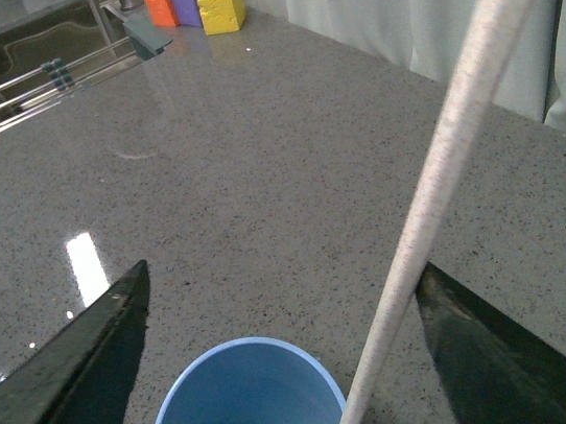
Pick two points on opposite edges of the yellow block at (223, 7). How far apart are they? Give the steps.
True size ≈ 7.1 cm
Edges: (201, 13), (244, 2)
Apparent size = sqrt((244 - 201)^2 + (13 - 2)^2) = 44 px
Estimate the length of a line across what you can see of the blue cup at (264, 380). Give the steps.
True size ≈ 6.8 cm
Edges: (177, 380), (333, 380)
Apparent size = 333 - 177 = 156 px
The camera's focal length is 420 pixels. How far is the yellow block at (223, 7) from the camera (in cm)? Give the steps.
Distance = focal length * true size / apparent size = 420 * 7.1 / 44 = 67.8 cm
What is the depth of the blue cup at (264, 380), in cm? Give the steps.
Distance = focal length * true size / apparent size = 420 * 6.8 / 156 = 18.3 cm
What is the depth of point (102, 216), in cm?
42.7
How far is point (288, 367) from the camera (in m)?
0.19
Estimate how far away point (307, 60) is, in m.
0.56
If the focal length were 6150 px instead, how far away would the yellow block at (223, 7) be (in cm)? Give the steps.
Distance = focal length * true size / apparent size = 6150 * 7.1 / 44 = 992.4 cm
